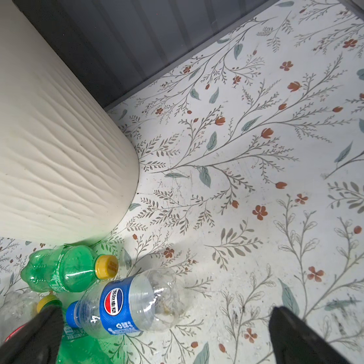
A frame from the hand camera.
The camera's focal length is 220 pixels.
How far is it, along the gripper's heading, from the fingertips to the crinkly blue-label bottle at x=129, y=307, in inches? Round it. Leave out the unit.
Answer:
4
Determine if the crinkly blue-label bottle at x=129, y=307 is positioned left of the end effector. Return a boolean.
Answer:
True
